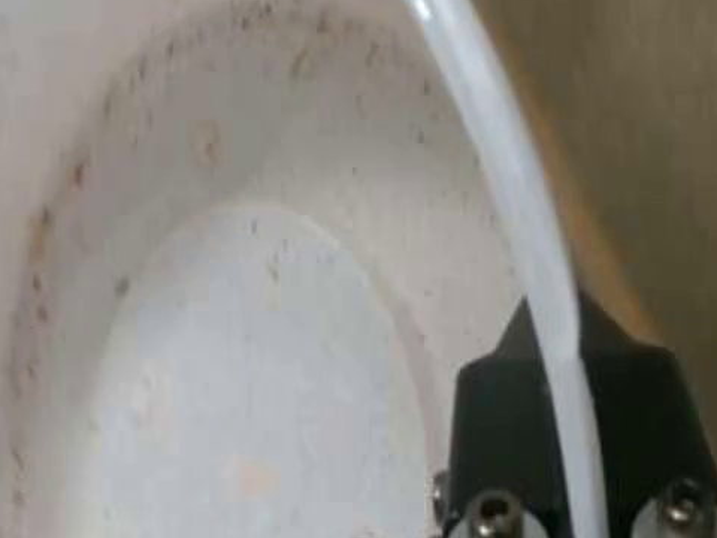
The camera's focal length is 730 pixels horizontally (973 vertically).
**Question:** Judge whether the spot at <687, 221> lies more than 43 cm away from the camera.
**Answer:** yes

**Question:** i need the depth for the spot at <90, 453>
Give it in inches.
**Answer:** 9 in

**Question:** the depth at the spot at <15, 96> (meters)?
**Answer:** 0.21 m

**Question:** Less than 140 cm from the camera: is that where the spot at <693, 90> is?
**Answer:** yes

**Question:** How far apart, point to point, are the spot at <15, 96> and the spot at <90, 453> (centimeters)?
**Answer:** 8 cm

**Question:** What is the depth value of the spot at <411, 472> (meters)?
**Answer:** 0.19 m

